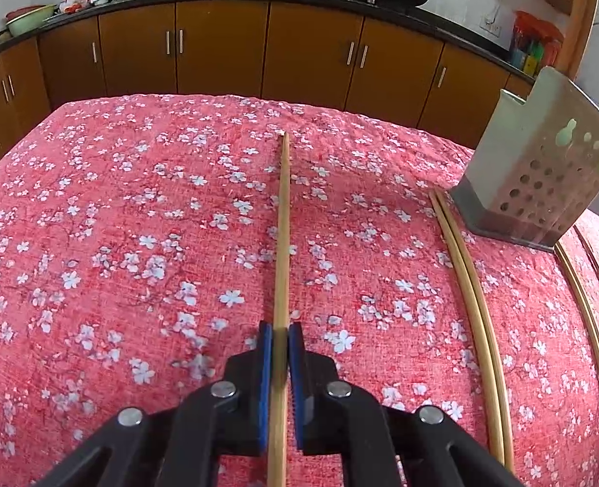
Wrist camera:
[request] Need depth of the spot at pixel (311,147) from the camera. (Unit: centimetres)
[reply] ~23.8 centimetres
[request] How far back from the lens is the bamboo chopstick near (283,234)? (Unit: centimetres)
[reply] ~16.3 centimetres
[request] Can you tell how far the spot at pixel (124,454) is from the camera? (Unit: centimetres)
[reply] ~4.5 centimetres
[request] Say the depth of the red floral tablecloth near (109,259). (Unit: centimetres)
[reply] ~13.5 centimetres
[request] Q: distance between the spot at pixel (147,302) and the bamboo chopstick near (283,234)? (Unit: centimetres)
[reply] ~8.0 centimetres
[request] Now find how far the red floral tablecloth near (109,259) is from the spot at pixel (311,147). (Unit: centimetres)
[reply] ~17.4 centimetres
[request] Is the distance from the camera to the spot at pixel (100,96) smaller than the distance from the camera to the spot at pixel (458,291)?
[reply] nope
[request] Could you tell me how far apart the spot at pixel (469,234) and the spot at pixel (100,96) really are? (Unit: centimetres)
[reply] ~153.4 centimetres
